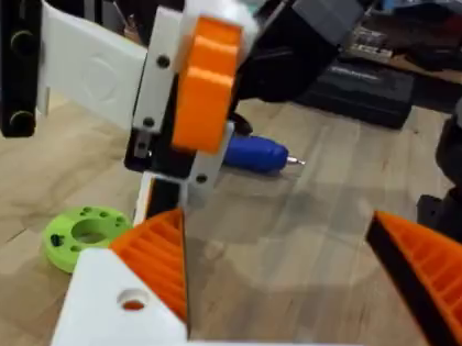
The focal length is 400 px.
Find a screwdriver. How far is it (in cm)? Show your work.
Location: (253, 155)
Endpoints: (257, 171), (264, 138)
Apparent size = sqrt((264 - 257)**2 + (171 - 138)**2) = 34 px
True size ~ 4.7 cm
Depth = focal length * true size / apparent size = 400 * 4.7 / 34 = 55.3 cm
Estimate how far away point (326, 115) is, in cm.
77.6
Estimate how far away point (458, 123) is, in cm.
35.7
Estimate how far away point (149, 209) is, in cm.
27.2
